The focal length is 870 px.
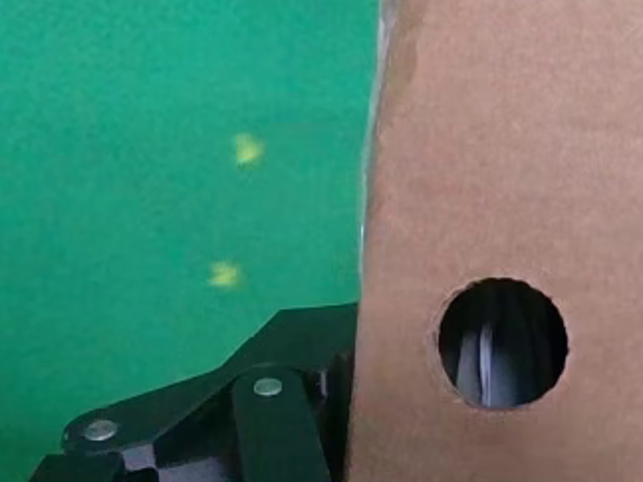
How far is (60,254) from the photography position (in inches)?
17.27

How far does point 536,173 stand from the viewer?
0.117m

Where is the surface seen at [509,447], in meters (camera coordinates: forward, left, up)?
(0.118, -0.026, -0.029)

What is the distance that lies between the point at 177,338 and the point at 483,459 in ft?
1.081

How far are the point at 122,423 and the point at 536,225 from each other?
2.38 inches

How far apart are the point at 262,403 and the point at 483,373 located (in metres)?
0.032

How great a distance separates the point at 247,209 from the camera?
0.442m

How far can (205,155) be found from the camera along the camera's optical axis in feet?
1.460

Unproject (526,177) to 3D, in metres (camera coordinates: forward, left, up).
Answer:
(0.117, -0.028, 0.009)

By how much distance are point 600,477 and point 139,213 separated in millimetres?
352

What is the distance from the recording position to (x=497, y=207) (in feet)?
0.388

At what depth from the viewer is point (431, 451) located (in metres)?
0.121

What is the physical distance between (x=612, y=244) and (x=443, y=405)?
0.107 feet

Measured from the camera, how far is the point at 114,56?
449mm

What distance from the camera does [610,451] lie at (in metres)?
0.115

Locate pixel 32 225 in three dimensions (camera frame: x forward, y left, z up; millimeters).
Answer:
(440, 136, 7)

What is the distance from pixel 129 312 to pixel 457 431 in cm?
33.5

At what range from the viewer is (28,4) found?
451 mm
